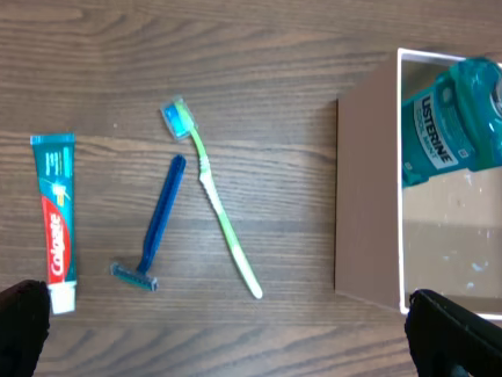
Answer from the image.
Operator: Someone facing the camera is told to glance toward the bottle at x=468, y=116. With 12 o'clock straight ahead, should they glance nearer 9 o'clock or 3 o'clock?
Robot: 9 o'clock
Operator: Would tapping the bottle at x=468, y=116 from the right move it closer to the middle of the image?
Robot: yes
Operator: To tow the toothpaste tube toward the nearer side edge of the picture, do you pull it left?
Robot: yes
Operator: From the camera's own point of view, is the toothpaste tube toward its left or right?
Robot: left
